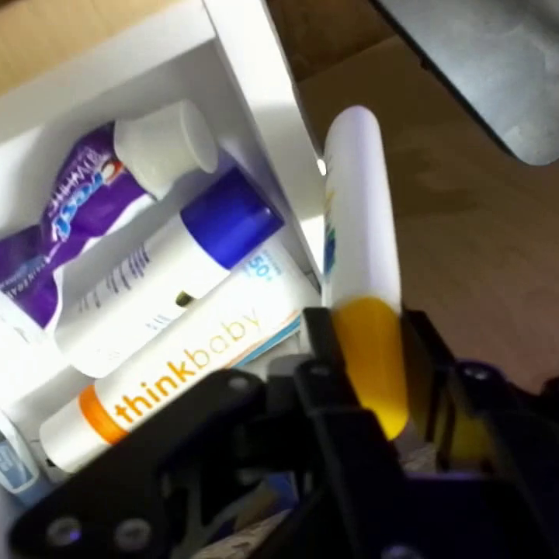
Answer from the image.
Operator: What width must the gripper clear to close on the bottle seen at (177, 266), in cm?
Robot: ~3.5 centimeters
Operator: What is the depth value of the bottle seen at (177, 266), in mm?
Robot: ~254 millimeters
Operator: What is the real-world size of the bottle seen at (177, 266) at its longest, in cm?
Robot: ~11.8 centimeters
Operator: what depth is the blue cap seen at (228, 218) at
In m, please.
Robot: ~0.251 meters
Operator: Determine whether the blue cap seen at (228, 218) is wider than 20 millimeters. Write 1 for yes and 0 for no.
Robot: 1
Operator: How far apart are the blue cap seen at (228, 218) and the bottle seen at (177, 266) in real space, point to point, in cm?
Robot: ~3.1 centimeters
